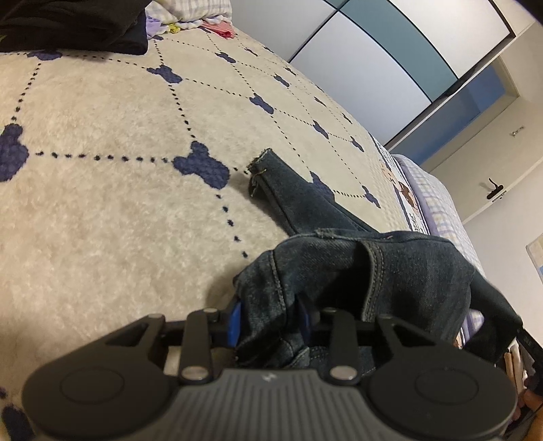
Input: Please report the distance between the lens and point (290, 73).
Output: 83.0 cm
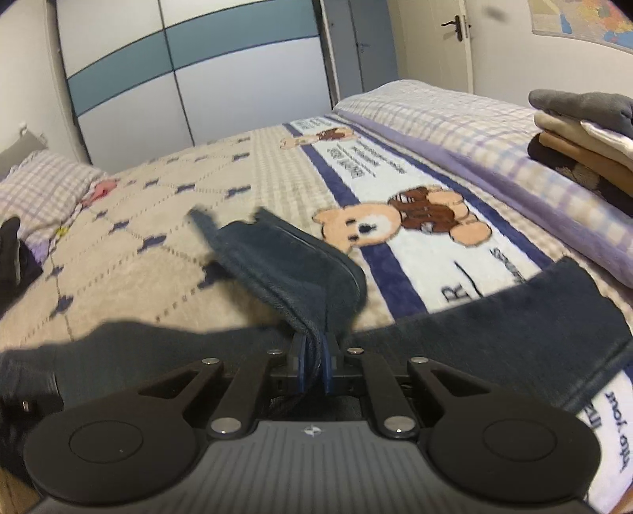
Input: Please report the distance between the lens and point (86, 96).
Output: 121.7 cm
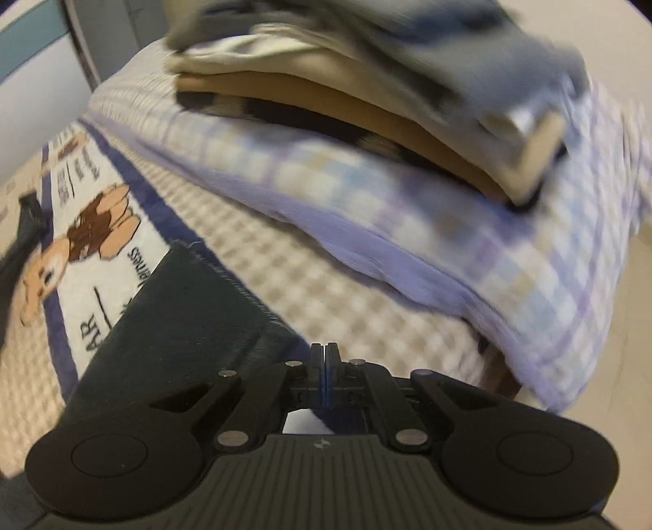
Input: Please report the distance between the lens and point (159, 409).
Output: 6.2 cm
